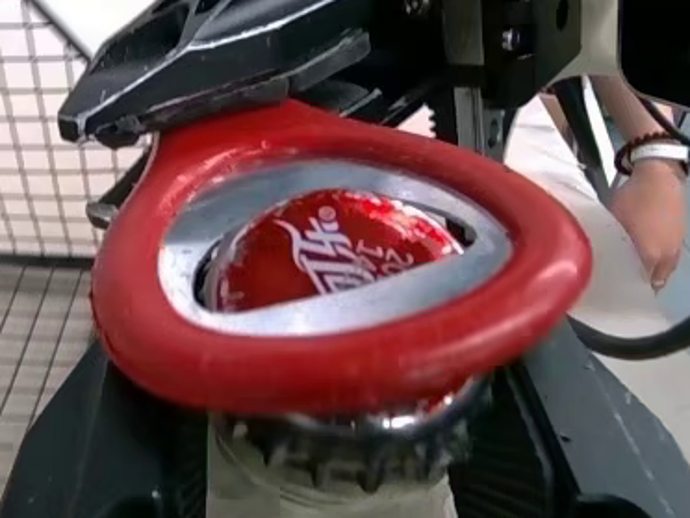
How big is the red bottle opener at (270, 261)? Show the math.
Real size ≈ 4.2 cm
Endpoints: (116, 220), (542, 336)
Size in pixels = √((542 − 116)² + (336 − 220)²) = 442 px
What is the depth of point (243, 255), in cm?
6.9
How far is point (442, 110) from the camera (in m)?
0.138
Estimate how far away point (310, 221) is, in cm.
7.1
